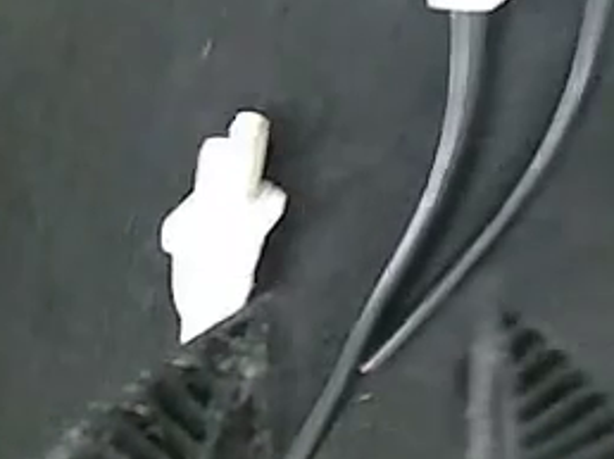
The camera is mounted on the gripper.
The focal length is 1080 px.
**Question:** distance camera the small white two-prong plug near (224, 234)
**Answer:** About 7.6 inches from the camera.

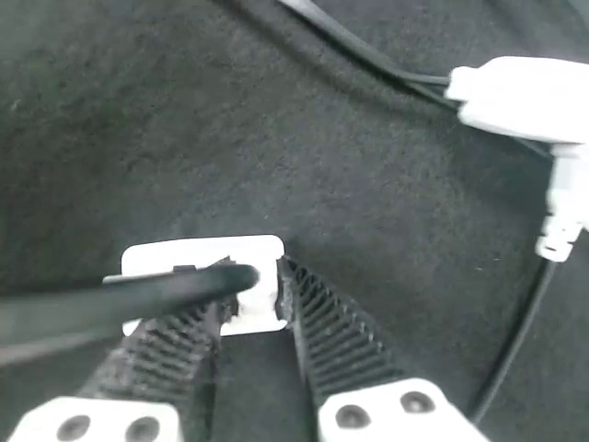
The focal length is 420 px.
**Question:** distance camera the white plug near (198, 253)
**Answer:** About 5.2 inches from the camera.

